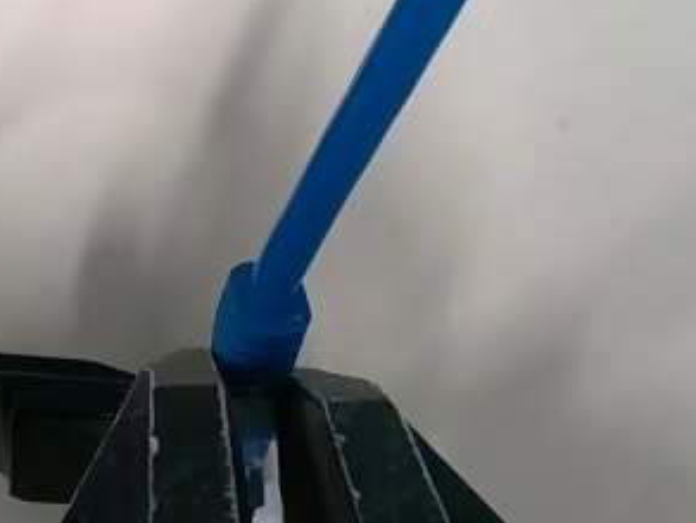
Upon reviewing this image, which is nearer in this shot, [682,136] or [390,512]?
[390,512]

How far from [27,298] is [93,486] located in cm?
10.7

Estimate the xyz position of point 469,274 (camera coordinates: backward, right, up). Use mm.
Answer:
(-147, 18, -2)

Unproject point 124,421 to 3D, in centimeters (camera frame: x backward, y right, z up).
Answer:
(-9.0, -2.2, -1.6)

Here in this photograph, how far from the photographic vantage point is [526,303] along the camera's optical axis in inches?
5.61

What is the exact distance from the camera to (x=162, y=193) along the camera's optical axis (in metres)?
0.178

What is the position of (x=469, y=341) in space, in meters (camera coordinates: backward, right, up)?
(-0.142, 0.017, -0.012)

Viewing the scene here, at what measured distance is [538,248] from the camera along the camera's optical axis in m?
0.146

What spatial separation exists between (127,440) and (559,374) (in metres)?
0.071

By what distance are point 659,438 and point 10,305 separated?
0.117 meters

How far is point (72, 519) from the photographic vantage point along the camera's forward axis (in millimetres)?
74

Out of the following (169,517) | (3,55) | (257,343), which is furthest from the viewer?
(3,55)

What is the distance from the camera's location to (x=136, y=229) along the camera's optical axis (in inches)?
6.94

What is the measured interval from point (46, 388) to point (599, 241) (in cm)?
8.2

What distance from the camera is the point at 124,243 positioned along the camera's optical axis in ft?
0.576

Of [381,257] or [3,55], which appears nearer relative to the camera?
[381,257]

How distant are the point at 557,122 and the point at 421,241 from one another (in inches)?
1.06

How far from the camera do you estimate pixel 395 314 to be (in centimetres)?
14.8

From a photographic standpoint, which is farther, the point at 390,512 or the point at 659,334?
the point at 659,334

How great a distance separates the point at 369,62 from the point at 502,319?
0.070m

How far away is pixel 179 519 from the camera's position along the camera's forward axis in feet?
0.222

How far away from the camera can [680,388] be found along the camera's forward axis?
0.428ft

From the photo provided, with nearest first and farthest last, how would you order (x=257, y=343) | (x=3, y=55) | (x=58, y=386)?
1. (x=257, y=343)
2. (x=58, y=386)
3. (x=3, y=55)
